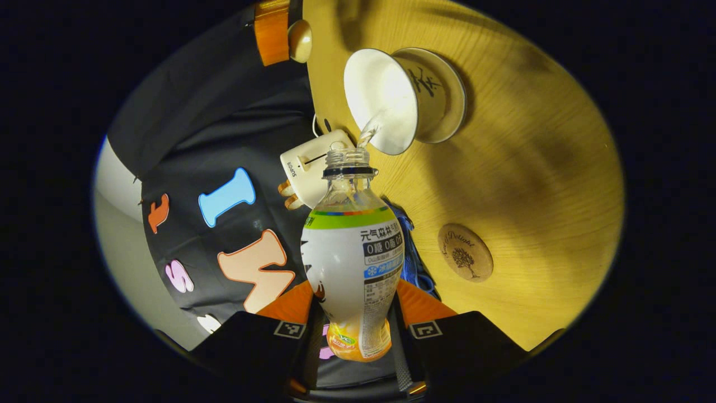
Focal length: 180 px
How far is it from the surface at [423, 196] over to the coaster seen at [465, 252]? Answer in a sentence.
The 3D distance between the surface at [423, 196] and the coaster seen at [465, 252] comes to 10.3 centimetres.
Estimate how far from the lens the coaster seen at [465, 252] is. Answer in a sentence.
Measured from the camera, the coaster seen at [465, 252] is 19.0 centimetres away.
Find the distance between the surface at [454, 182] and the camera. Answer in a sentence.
Along the camera's viewing axis, the surface at [454, 182] is 16.5 centimetres out.
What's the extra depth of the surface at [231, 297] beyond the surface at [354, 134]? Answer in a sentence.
The additional distance from the camera to the surface at [231, 297], beyond the surface at [354, 134], is 11.8 centimetres.
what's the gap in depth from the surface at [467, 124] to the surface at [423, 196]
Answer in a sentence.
The surface at [423, 196] sits deeper in the scene than the surface at [467, 124], by 12.6 centimetres.
